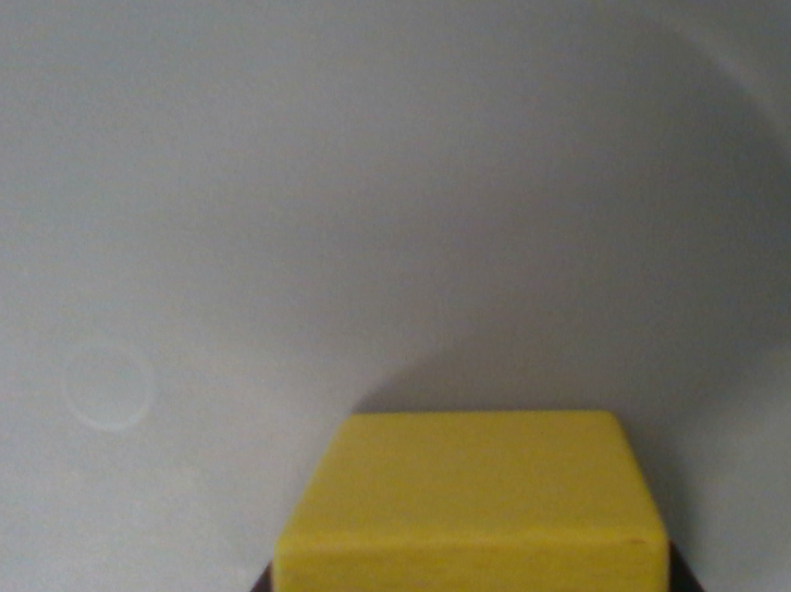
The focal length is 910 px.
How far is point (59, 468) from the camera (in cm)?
14.7
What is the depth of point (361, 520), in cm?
10.3
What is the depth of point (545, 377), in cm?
14.2
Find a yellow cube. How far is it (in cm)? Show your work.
Pixel: (429, 510)
Edges: (295, 511), (655, 511)
Size in the image = 655 - 295 = 360 px
Real size ≈ 4.1 cm
Distance from the camera = focal length * real size / size in the image = 910 * 4.1 / 360 = 10.4 cm
